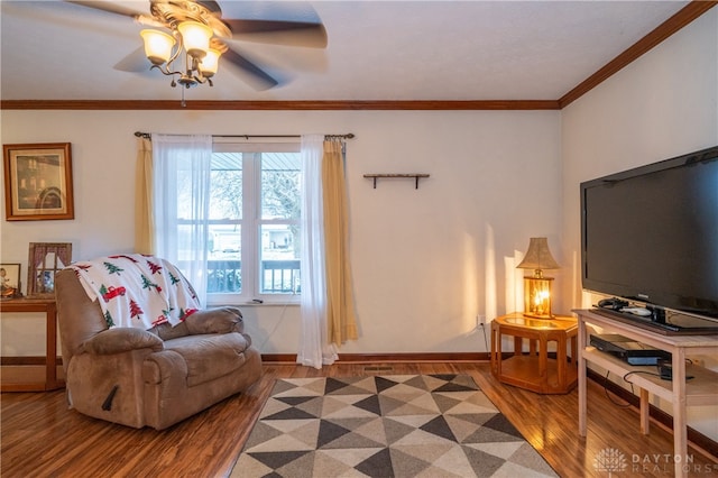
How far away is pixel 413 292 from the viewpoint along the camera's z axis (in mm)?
3488

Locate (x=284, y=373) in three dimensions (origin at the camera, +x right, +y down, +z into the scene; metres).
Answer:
(-0.68, 1.21, 3.21)

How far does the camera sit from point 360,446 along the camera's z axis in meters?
2.06

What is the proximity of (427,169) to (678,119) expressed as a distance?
1.85 meters

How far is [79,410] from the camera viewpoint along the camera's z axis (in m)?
2.39

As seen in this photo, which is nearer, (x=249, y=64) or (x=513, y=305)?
(x=249, y=64)

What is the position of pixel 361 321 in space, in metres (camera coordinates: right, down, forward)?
(0.03, 0.81, 3.47)

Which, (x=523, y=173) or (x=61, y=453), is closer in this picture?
(x=61, y=453)

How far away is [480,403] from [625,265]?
134 cm

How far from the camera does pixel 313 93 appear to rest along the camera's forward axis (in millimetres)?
3254

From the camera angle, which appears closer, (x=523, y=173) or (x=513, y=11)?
(x=513, y=11)

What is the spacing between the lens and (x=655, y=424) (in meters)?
2.31

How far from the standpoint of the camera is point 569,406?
8.37 feet

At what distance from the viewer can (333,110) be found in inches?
137

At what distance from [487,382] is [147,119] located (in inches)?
156

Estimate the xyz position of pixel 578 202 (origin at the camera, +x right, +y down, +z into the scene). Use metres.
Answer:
(1.99, -0.33, 3.22)

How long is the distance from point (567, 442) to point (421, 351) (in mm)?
1510

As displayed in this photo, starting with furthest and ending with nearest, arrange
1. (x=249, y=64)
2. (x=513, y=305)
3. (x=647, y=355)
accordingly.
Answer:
(x=513, y=305) → (x=249, y=64) → (x=647, y=355)

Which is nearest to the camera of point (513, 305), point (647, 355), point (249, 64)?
point (647, 355)

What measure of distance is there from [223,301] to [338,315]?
1.14 metres

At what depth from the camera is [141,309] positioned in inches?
104

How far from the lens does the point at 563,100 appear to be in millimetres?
3387

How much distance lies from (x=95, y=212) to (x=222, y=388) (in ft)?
7.44
